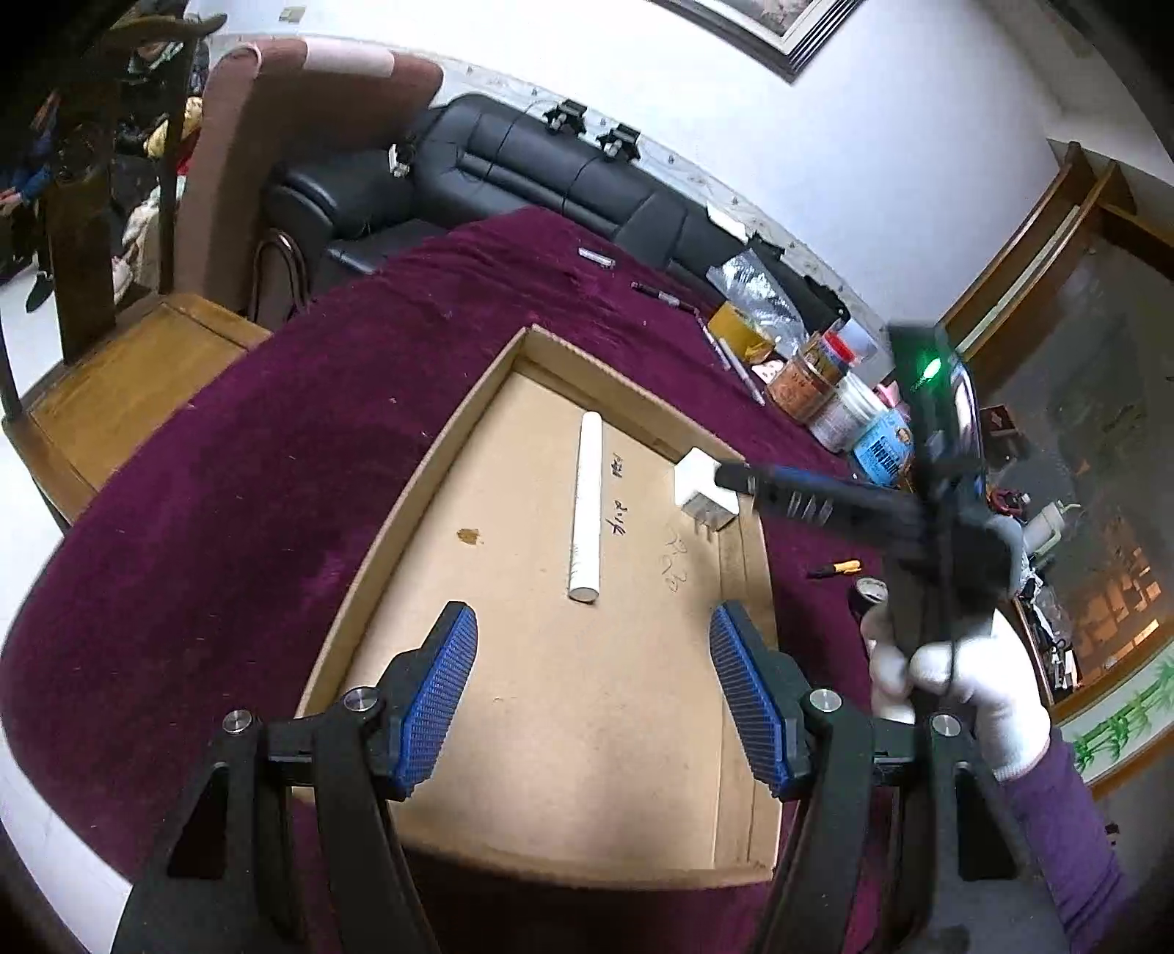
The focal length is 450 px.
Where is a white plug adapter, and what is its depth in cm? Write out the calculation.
Pixel: (700, 476)
Opposite edges: (676, 464), (732, 520)
Size in pixels = √((732 - 676)² + (520 - 464)²) = 79 px
Physical size ≈ 5.9 cm
Depth = focal length × physical size / size in pixels = 450 × 5.9 / 79 = 33.6 cm
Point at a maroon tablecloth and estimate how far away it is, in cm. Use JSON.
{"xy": [292, 412], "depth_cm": 19.4}
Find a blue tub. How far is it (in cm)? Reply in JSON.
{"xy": [884, 447], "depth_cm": 56.3}
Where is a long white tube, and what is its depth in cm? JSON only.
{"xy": [587, 505], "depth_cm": 26.1}
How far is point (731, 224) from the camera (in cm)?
135.8
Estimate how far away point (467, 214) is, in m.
1.192
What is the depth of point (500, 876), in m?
0.123
